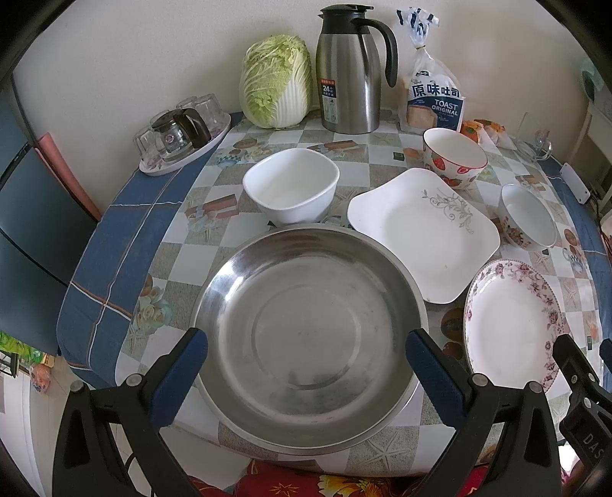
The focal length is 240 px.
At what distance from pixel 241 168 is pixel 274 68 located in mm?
199

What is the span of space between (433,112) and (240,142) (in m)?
0.400

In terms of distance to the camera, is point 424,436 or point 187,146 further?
point 187,146

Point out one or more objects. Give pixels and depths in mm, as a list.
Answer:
- white square plate (425, 229): 270 mm
- toast bag (432, 96): 301 mm
- cabbage (275, 80): 325 mm
- strawberry bowl (455, 157): 314 mm
- steel thermos jug (352, 69): 299 mm
- large steel basin (310, 337): 229 mm

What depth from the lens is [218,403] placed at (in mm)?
179

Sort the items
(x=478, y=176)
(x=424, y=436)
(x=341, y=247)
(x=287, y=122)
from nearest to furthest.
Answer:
1. (x=424, y=436)
2. (x=341, y=247)
3. (x=478, y=176)
4. (x=287, y=122)

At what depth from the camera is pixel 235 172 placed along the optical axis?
382mm

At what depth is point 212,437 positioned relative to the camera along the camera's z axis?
181mm

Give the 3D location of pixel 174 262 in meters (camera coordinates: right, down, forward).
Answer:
(-0.187, -0.001, 0.300)

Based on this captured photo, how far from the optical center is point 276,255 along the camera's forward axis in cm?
27.1

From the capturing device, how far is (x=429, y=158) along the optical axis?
0.287m

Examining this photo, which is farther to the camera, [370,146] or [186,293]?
[370,146]

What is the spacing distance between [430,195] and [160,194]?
0.481 meters

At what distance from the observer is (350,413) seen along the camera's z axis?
0.182 m

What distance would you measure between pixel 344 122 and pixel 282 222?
275 mm

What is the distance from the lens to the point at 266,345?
0.752 ft

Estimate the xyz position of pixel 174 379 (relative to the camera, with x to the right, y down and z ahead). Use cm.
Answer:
(-4.8, 4.3, 6.9)

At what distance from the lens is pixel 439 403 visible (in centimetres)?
6.6
